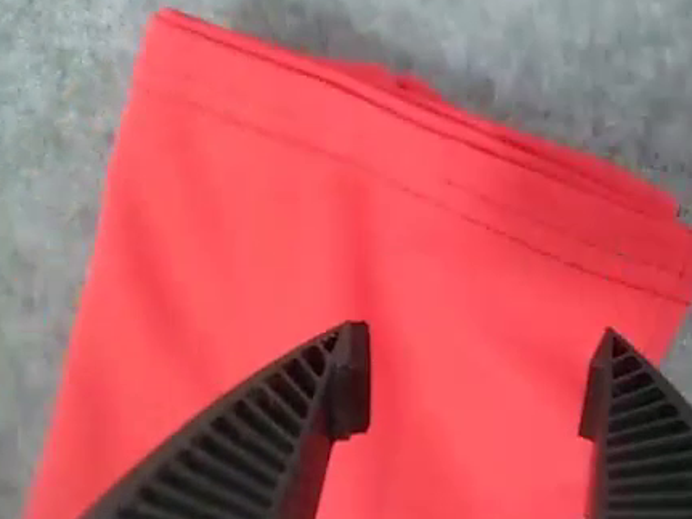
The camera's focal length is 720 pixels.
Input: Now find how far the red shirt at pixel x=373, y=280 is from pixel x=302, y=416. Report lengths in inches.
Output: Looks like 3.3 in.
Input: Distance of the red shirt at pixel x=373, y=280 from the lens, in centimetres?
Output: Estimated at 19.3 cm.
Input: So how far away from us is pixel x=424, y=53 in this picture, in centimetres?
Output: Somewhere near 20.3 cm.
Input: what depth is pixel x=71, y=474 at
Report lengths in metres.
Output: Close to 0.217 m.
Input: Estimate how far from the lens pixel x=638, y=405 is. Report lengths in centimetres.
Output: 10.8 cm from the camera.
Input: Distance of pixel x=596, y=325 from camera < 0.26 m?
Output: yep
